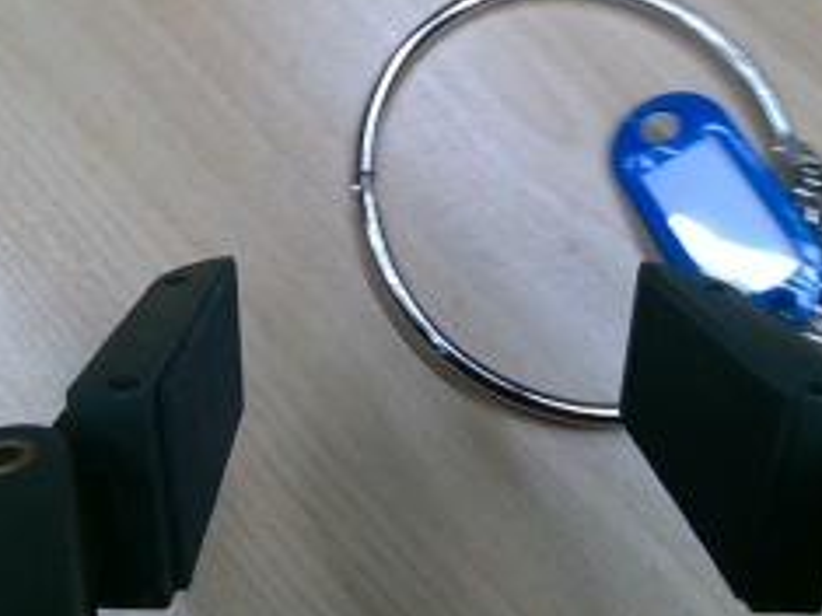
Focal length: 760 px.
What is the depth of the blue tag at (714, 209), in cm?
13.4
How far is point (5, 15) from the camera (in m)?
0.143
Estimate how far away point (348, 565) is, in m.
0.122
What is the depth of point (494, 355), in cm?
13.2
